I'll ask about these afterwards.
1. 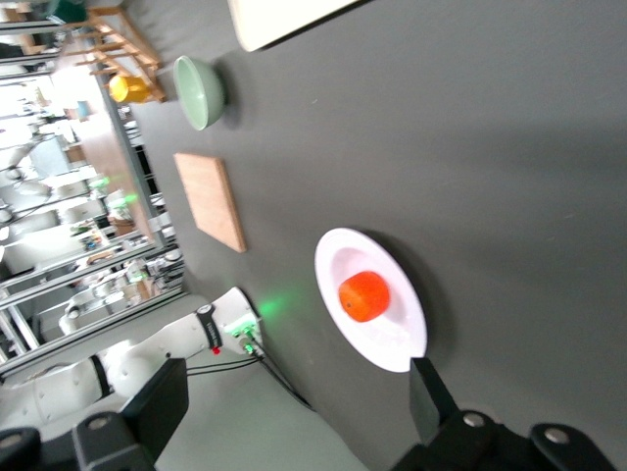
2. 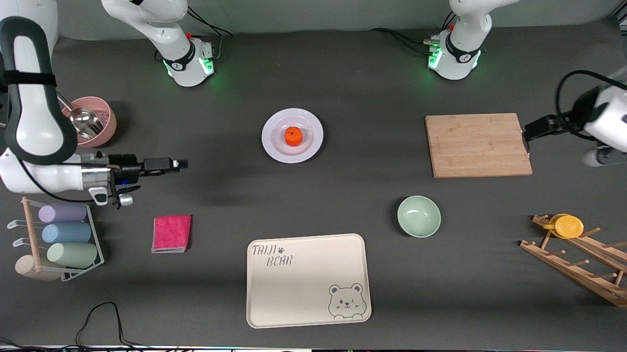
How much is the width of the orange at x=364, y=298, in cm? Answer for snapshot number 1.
6.8
